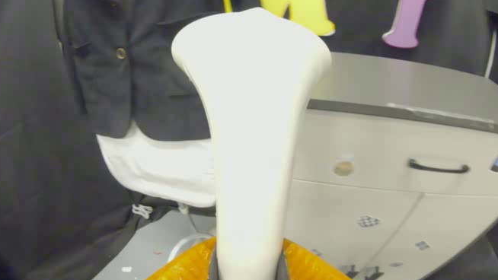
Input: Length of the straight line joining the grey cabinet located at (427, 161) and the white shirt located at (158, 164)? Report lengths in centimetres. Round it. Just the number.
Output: 49
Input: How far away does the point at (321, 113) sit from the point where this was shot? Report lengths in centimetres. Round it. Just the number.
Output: 31
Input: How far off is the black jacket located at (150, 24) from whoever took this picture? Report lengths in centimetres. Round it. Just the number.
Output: 34
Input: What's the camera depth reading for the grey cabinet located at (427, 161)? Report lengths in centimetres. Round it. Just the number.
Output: 30
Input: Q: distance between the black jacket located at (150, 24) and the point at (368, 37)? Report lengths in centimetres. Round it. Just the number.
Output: 65
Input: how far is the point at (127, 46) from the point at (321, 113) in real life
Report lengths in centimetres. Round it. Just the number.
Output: 36
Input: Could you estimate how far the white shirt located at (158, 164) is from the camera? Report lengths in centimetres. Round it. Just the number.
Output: 48
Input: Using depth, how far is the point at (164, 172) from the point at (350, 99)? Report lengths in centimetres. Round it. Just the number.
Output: 38
